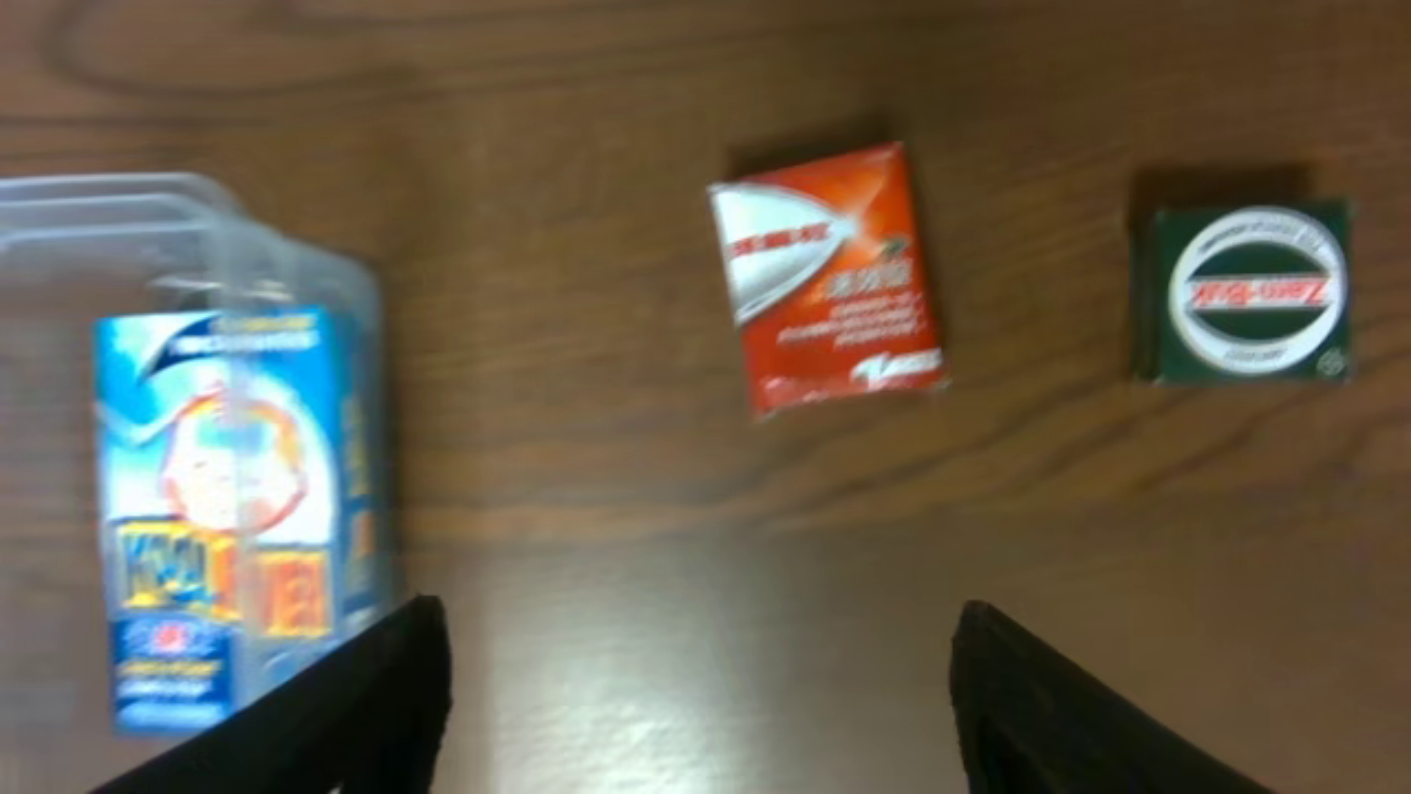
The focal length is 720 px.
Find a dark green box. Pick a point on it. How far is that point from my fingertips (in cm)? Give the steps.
Where the fingertips would meet: at (697, 657), depth: about 9.5 cm
Dark green box: at (1242, 285), depth: about 24.3 cm
Forward = object depth - fingertip depth = 24.3 - 9.5 = 14.8 cm
Right of the fingertips: about 18.7 cm
Down from the fingertips: about -7.2 cm
Total distance = sqrt(forward^2 + right^2 + down^2) = sqrt(14.8^2 + 18.7^2 + (-7.2)^2) = 24.9 cm
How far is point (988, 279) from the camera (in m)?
0.278
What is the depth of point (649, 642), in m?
0.298
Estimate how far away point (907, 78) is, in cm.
27.9
